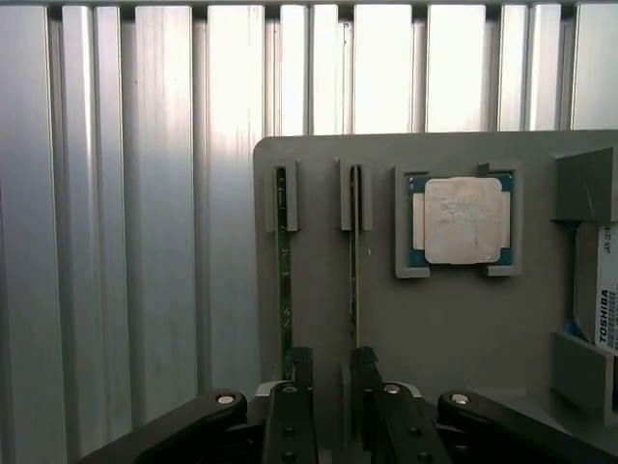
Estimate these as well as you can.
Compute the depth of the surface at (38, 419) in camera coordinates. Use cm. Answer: It's about 22 centimeters away.
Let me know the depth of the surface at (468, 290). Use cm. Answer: Its depth is about 20 centimeters.
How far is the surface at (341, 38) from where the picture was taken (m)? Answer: Close to 0.21 meters.
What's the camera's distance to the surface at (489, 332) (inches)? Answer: It's roughly 8 inches from the lens.
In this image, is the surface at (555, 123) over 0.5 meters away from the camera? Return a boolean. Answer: False
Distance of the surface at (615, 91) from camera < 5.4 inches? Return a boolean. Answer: False
